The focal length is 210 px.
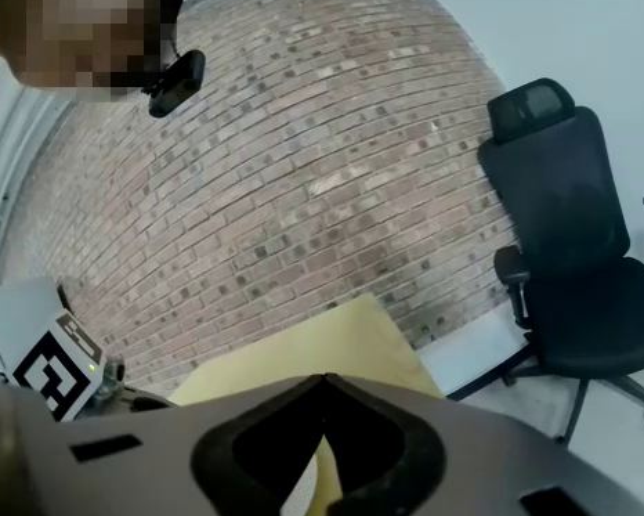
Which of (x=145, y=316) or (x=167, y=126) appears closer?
(x=167, y=126)

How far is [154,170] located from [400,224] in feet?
3.348

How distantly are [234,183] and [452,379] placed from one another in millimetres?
1189

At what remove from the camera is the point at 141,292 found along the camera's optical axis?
77.0 centimetres

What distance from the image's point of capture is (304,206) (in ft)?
2.369

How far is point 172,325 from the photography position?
78.3cm

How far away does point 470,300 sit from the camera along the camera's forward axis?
28.98 inches

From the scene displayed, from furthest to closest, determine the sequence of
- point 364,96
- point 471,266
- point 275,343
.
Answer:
1. point 471,266
2. point 364,96
3. point 275,343

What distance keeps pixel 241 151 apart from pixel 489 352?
4.292 feet

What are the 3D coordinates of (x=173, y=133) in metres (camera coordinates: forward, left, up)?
(0.693, 0.615, 0.526)

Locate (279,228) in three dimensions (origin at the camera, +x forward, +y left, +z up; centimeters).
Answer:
(73.2, 15.0, 10.5)

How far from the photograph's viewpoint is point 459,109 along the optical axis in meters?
0.661

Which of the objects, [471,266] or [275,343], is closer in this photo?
[275,343]

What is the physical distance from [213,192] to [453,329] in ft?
3.615

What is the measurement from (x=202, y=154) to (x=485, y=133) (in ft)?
3.762

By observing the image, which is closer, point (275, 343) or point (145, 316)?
point (275, 343)

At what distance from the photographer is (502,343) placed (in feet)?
2.310

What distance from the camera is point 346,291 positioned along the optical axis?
74.8cm

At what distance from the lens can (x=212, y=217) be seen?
2.399 feet

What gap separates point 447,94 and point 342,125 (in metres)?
0.477

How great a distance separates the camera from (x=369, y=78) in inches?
26.04

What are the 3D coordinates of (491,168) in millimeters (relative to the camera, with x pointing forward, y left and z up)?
(629, -637, 349)

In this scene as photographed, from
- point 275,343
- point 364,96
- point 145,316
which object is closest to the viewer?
point 275,343
